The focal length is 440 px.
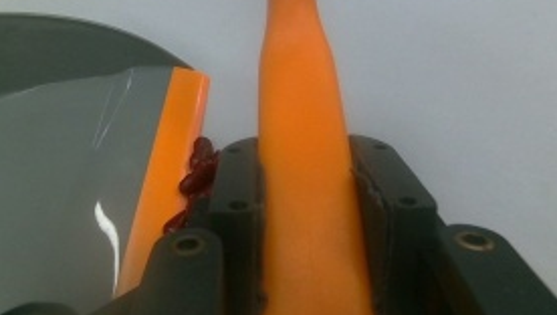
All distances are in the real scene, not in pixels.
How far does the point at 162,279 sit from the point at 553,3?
0.290 metres

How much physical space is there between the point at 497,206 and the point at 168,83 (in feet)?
0.485

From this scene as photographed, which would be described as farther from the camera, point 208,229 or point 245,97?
point 245,97

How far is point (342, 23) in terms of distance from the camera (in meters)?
0.236

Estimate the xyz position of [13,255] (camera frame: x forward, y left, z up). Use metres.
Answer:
(0.149, 0.092, -0.034)

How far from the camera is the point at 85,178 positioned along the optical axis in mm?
168

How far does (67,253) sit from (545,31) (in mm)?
263

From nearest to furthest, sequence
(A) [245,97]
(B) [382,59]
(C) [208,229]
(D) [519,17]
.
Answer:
(C) [208,229], (A) [245,97], (B) [382,59], (D) [519,17]

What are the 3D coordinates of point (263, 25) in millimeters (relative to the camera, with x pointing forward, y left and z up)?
(230, 8, 70)

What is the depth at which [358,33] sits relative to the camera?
0.232 m

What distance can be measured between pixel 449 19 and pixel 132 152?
0.185 metres

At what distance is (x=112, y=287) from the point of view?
14.0 centimetres

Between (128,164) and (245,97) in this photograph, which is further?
(245,97)

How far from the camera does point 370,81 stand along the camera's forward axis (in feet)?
0.694

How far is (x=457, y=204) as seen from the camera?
0.175 m

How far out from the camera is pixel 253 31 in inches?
8.93

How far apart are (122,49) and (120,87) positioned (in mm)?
18

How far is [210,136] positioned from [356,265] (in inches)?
4.45

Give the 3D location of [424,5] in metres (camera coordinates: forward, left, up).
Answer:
(0.251, -0.084, 0.088)

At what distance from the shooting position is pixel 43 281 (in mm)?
145

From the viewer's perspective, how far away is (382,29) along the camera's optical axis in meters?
0.236

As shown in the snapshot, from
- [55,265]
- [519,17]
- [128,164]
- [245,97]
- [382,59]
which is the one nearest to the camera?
[55,265]
